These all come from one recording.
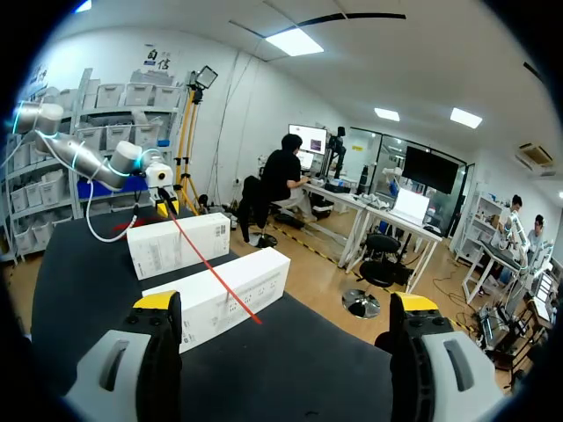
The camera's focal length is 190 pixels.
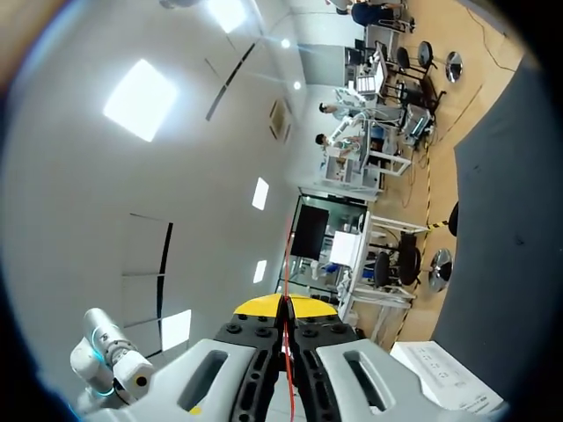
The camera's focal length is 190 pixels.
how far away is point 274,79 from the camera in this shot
3.07 m.
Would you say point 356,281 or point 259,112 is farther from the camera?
That would be point 259,112.
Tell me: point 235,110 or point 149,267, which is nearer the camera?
Point 149,267 is closer.
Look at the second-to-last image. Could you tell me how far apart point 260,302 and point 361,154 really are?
Somewhere around 6.01 m.
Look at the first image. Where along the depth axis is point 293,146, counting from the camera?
It's about 1.94 m away.
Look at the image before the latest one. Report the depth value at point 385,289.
1.64 m from the camera.
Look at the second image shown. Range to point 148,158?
Depth: 1.27 m.
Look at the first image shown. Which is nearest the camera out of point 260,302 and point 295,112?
I'd say point 260,302.
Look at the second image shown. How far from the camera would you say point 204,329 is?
It's roughly 2.61 m from the lens.
